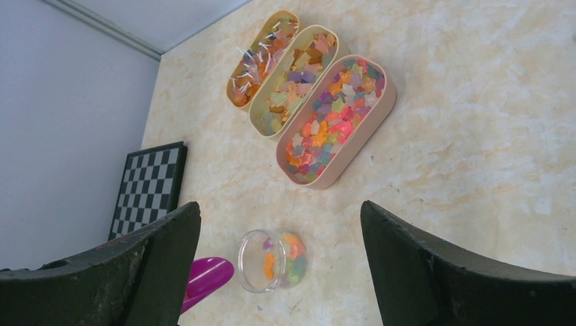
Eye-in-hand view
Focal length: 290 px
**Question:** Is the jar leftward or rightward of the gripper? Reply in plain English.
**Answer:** Confirmed: left.

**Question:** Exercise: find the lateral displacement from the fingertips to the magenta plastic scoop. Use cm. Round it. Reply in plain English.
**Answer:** About 9 cm left, I think.

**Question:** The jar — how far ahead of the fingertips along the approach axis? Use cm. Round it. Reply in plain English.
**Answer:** Close to 7 cm.

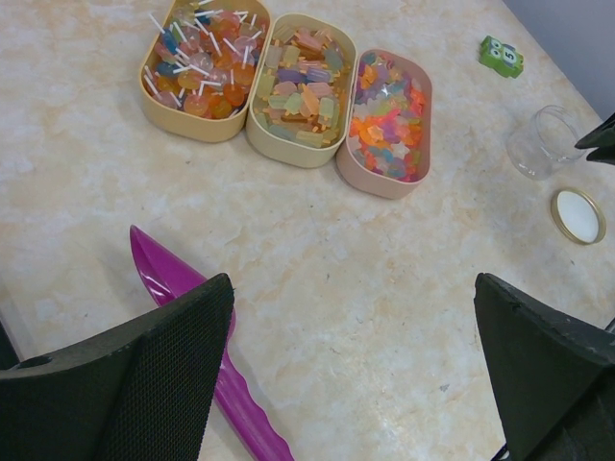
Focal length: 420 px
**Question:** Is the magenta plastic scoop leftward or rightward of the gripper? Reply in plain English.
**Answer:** Confirmed: left.

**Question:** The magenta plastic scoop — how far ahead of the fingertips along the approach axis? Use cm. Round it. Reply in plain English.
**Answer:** Close to 9 cm.

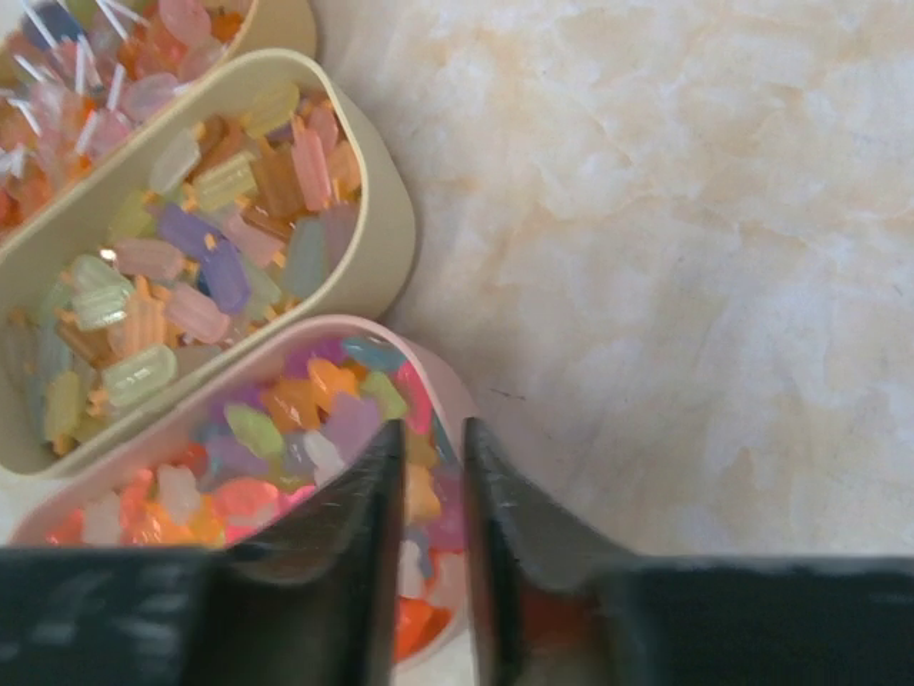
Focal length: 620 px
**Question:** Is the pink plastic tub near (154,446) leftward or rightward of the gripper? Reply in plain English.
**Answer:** Confirmed: left.

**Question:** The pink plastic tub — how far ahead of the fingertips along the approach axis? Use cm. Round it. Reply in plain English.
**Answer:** Close to 3 cm.

